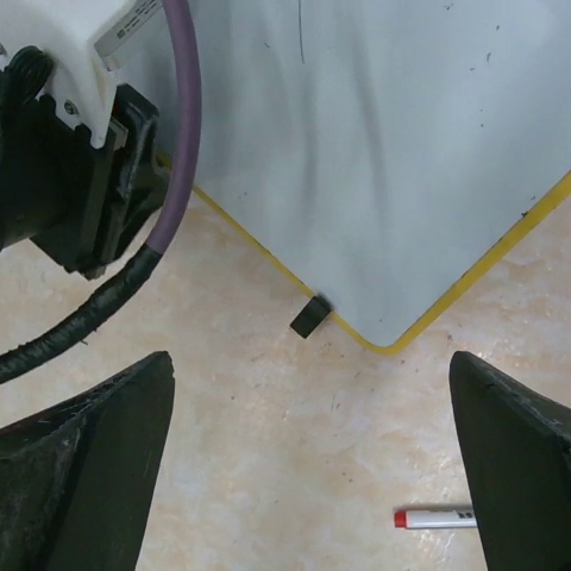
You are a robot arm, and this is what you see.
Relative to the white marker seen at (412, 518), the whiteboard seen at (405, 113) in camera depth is closer.
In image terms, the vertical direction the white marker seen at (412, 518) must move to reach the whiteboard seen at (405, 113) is up.
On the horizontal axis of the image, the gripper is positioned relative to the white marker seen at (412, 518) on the left.
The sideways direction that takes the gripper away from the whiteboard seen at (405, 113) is left.
